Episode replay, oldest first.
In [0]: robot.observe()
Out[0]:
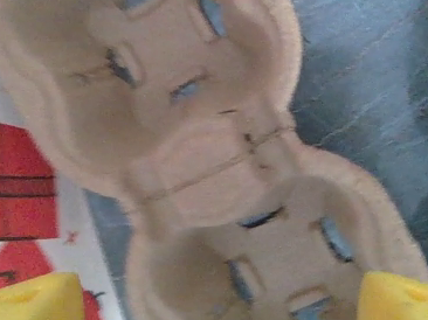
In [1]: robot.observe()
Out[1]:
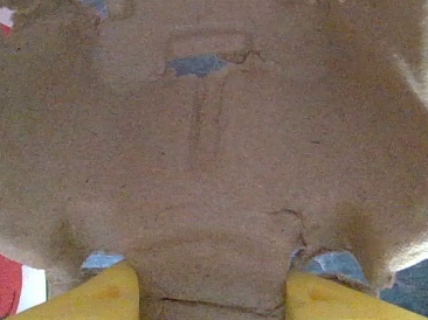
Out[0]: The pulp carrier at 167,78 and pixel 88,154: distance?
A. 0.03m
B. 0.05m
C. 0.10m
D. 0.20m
B
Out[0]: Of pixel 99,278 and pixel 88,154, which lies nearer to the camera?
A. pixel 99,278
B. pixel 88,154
B
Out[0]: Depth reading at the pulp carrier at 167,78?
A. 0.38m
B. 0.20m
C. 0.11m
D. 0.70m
B
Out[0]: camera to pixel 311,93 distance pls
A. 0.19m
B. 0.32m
A
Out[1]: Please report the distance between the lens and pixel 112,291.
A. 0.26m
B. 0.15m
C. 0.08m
C
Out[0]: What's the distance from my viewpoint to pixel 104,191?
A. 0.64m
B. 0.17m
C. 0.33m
B
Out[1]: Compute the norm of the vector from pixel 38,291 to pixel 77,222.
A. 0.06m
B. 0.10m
B
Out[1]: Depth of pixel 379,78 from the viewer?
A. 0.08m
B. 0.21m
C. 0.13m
A
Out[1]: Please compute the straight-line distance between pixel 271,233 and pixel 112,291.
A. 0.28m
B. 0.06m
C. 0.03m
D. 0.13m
C
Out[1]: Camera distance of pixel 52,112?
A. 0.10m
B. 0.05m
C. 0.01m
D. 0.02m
A
